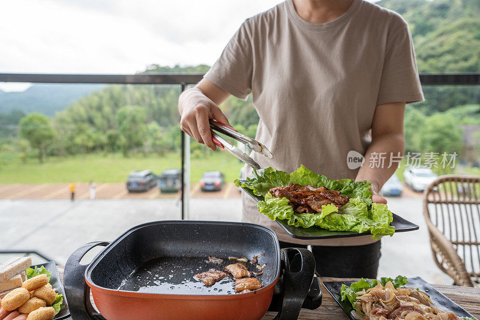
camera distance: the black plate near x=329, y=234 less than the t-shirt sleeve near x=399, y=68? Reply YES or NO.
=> YES
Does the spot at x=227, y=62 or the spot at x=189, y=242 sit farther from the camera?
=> The spot at x=227, y=62
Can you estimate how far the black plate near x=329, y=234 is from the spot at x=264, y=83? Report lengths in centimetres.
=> 43.2 centimeters
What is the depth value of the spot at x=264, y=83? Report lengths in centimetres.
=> 94.2 centimeters
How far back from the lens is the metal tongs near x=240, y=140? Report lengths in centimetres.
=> 73.8 centimeters
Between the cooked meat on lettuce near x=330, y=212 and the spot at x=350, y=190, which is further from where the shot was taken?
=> The spot at x=350, y=190
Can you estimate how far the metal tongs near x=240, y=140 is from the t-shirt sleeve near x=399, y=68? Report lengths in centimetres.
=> 40.6 centimeters
